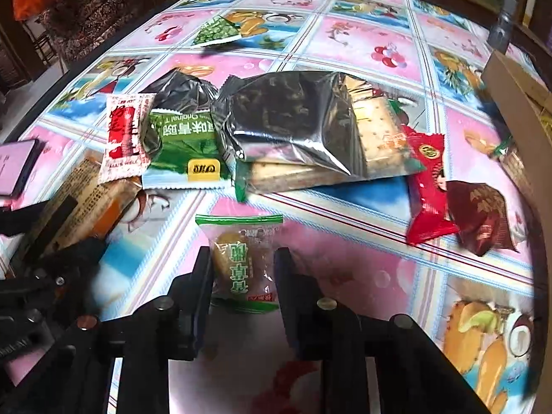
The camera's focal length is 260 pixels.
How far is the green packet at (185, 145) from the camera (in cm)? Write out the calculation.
Physical span ≈ 4.6 cm
Edge pixels: (185, 113), (186, 188)
Span in pixels = √((186 - 185)² + (188 - 113)²) = 75 px
Distance from the camera = focal length · physical span / span in pixels = 260 · 4.6 / 75 = 15.9 cm
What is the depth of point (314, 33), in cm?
25.8
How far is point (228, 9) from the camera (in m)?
0.34
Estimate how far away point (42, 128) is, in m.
0.25
